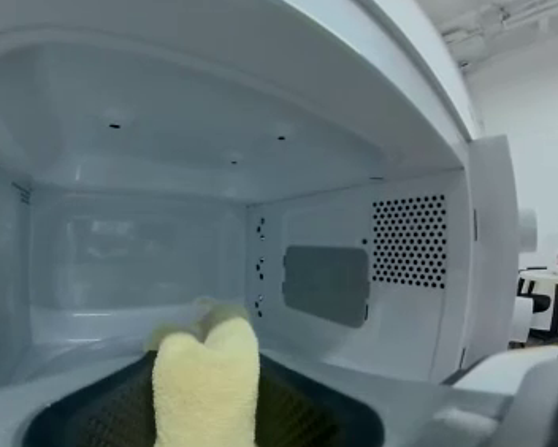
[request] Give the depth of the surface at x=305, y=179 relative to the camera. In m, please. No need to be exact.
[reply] Roughly 0.22 m
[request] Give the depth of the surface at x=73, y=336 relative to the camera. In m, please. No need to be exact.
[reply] Roughly 0.18 m
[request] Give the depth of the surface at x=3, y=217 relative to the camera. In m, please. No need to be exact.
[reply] Roughly 0.11 m
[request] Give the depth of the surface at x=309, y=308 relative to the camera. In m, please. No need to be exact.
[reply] Roughly 0.25 m
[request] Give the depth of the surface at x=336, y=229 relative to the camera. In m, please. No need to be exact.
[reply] Roughly 0.23 m
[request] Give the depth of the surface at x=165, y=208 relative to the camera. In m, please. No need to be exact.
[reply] Roughly 0.27 m
